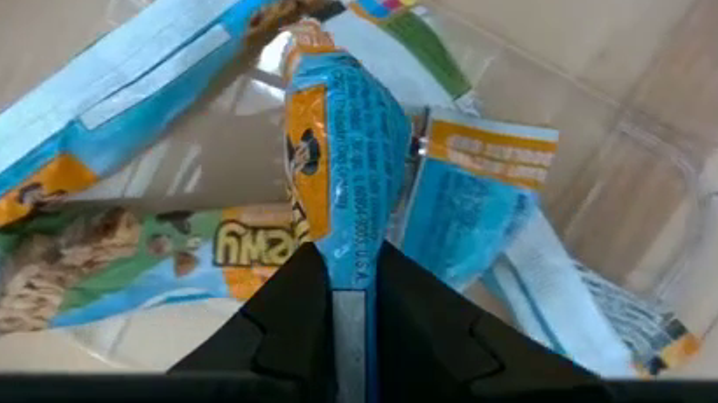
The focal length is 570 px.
[INFO] the blue granola bar seen at <335, 165> camera depth: 3.9 inches
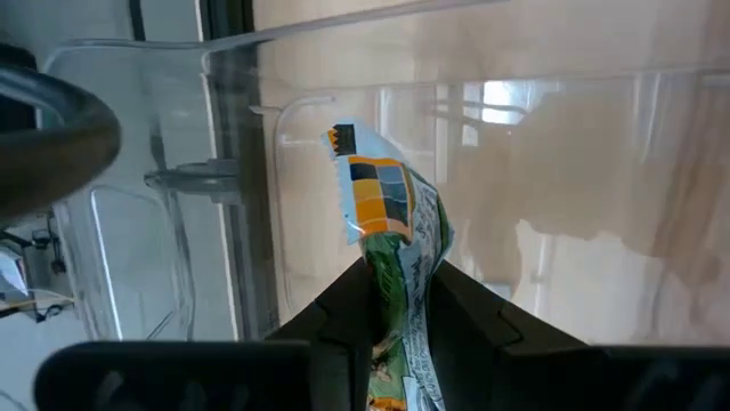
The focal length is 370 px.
[INFO] the spot at pixel <708, 113> camera depth: 4.9 inches
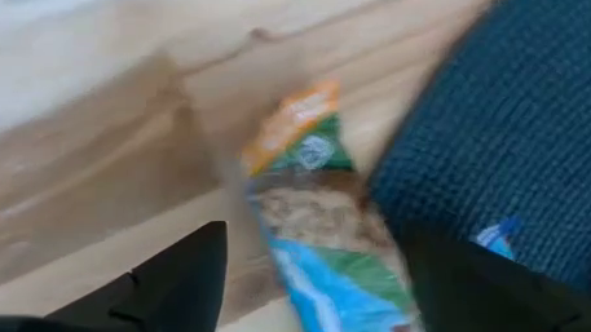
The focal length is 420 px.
[INFO] the multicoloured bar seen at <322, 235> camera depth: 4.4 inches
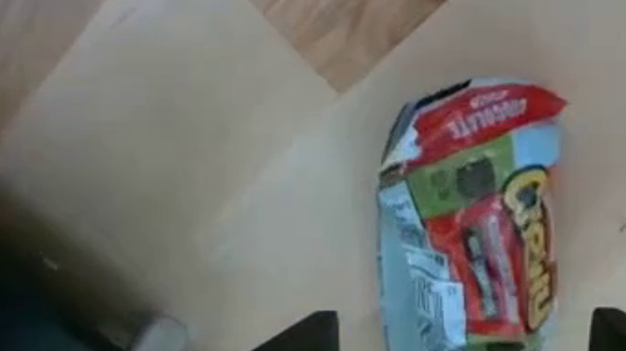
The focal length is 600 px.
[INFO] the multicoloured granola bar seen at <470, 307> camera depth: 4.4 inches
